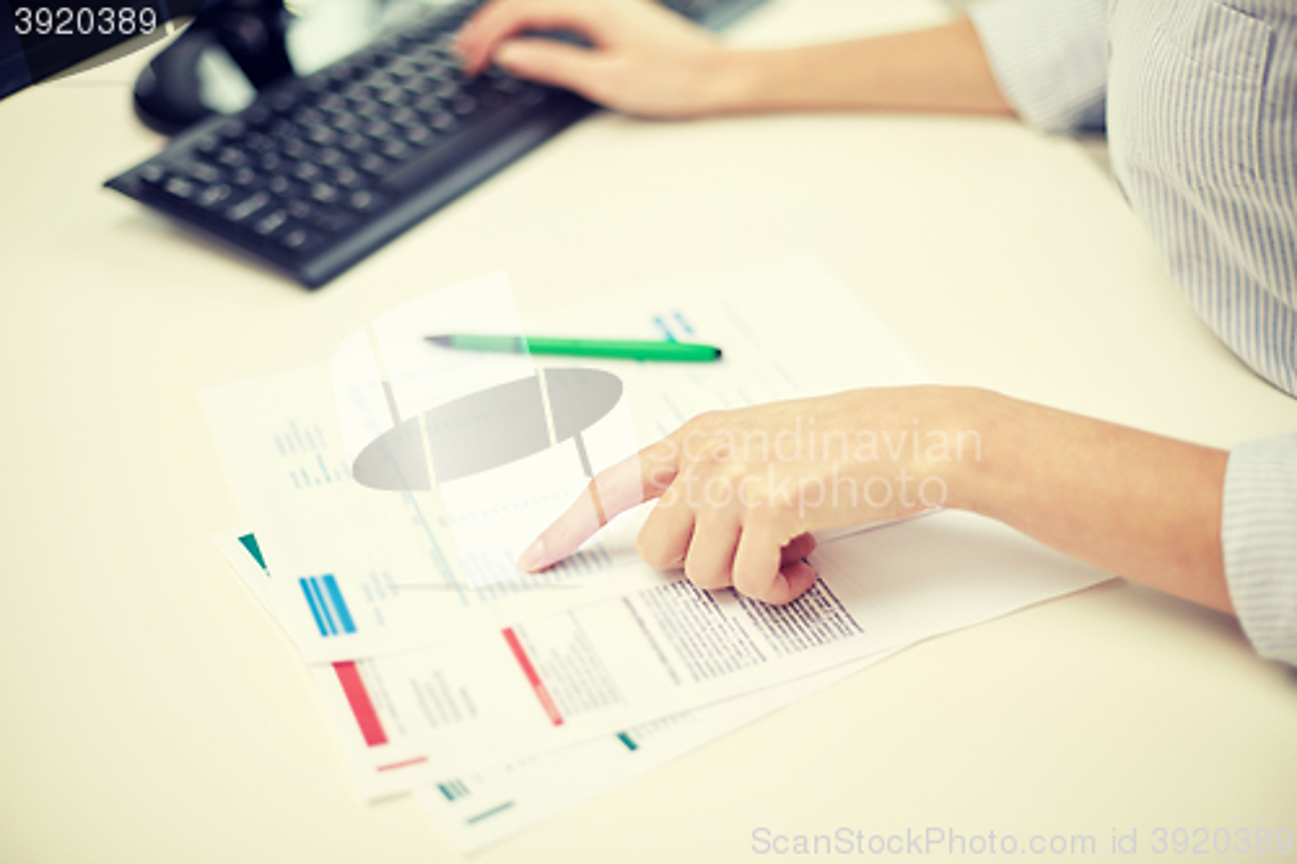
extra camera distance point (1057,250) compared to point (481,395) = 10.0 cm
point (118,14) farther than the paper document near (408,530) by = 9.6 cm
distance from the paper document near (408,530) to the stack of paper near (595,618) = 8.8 cm
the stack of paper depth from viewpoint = 56.9 cm
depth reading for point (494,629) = 56.2 cm
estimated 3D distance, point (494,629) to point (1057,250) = 37.3 cm
